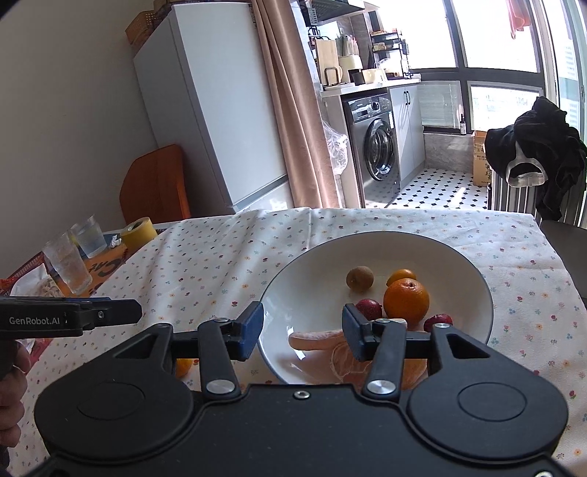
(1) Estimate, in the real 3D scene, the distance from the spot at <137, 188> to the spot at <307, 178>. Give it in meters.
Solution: 0.812 m
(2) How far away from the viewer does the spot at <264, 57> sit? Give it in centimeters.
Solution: 97.3 cm
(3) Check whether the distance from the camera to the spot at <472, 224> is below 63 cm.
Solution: yes
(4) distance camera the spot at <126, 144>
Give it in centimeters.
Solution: 109.6 cm
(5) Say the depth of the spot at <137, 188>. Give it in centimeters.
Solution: 110.5 cm
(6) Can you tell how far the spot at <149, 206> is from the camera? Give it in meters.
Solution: 1.093 m
